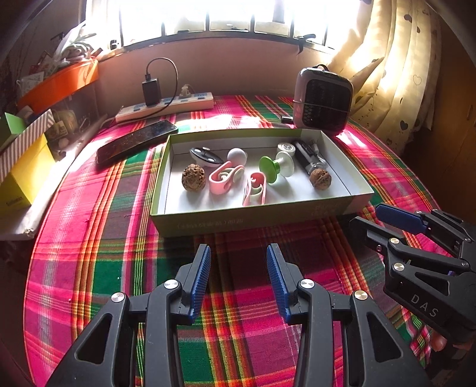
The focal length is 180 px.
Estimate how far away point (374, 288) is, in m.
0.133
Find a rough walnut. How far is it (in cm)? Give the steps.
Location: (194, 177)
Endpoints: (193, 191), (194, 163)
Span in pixels = √((194 − 193)² + (191 − 163)²) = 28 px
Real span ≈ 3.1 cm
Depth = focal length × real span ÷ span in pixels = 180 × 3.1 ÷ 28 = 19.9 cm
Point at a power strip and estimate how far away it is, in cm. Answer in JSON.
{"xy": [191, 103], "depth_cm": 37.9}
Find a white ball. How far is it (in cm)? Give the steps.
Location: (236, 155)
Endpoints: (226, 157), (247, 157)
Span in pixels = 247 − 226 = 21 px
Real span ≈ 2.6 cm
Depth = focal length × real span ÷ span in pixels = 180 × 2.6 ÷ 21 = 22.3 cm
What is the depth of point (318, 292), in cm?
7.0
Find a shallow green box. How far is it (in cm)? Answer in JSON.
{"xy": [253, 220], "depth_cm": 16.6}
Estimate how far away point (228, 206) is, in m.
0.197
